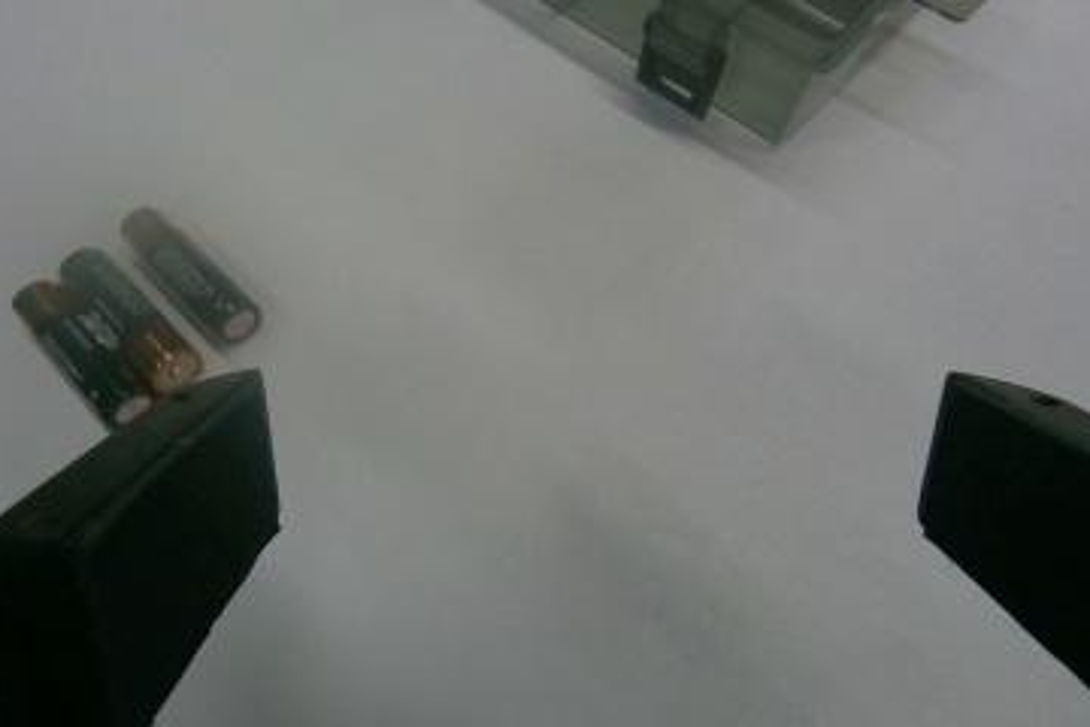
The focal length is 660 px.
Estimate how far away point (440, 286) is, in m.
0.19
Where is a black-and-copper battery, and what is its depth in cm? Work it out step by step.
Pixel: (192, 280)
Edges: (169, 295), (207, 256)
Apparent size = sqrt((207 - 169)^2 + (295 - 256)^2) = 54 px
True size: about 1.6 cm
Depth = focal length * true size / apparent size = 660 * 1.6 / 54 = 19.6 cm
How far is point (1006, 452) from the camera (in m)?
0.08
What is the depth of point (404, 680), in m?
0.15
